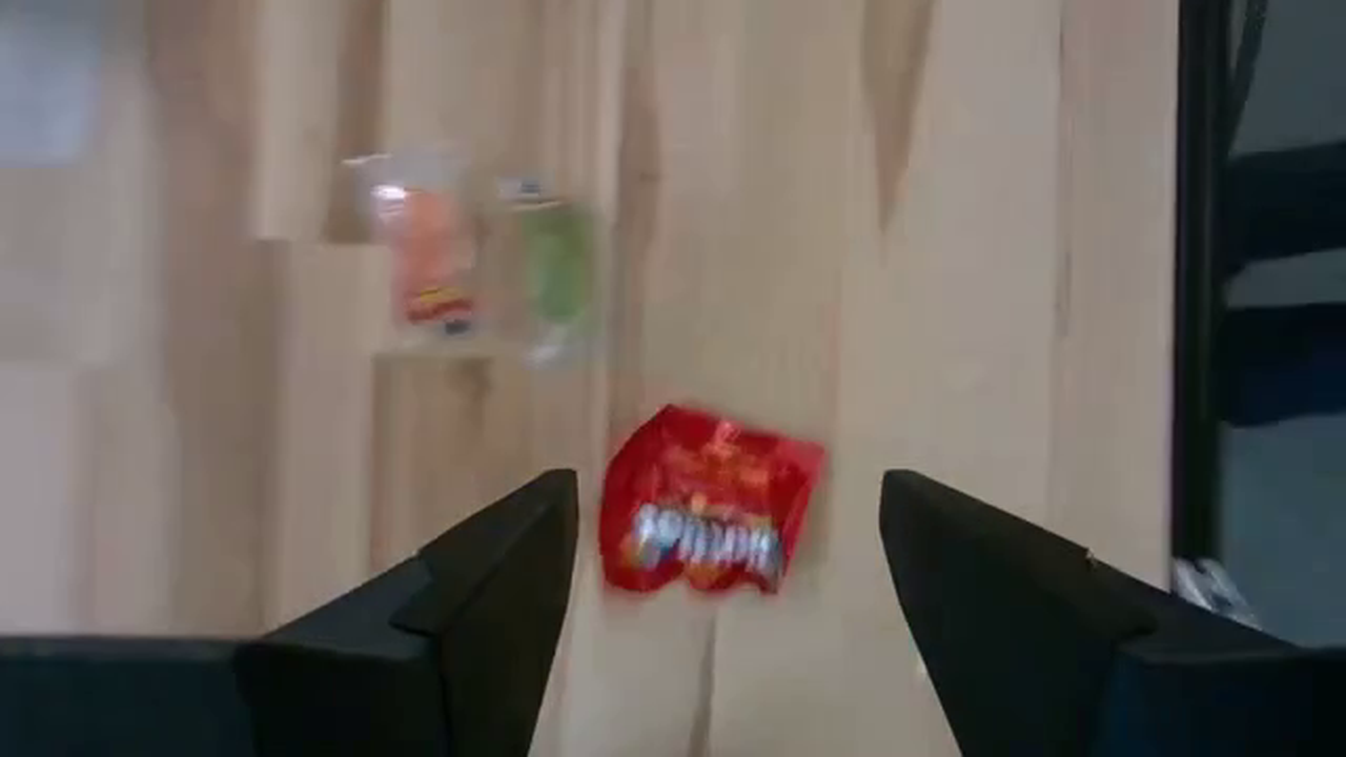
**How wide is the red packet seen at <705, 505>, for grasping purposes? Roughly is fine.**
Close to 0.07m.

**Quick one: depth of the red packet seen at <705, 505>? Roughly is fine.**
Roughly 0.25m.

